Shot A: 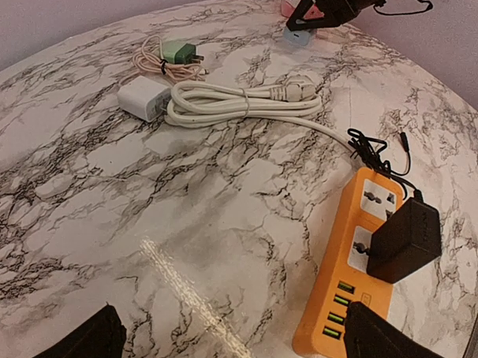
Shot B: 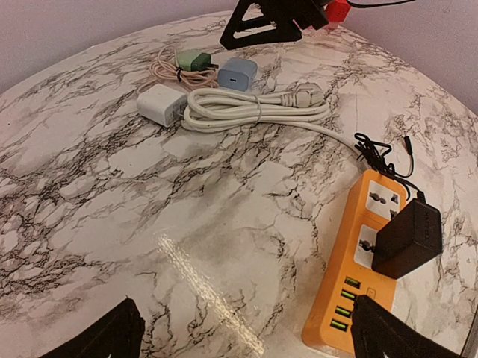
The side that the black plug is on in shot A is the right.
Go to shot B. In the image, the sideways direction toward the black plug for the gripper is right.
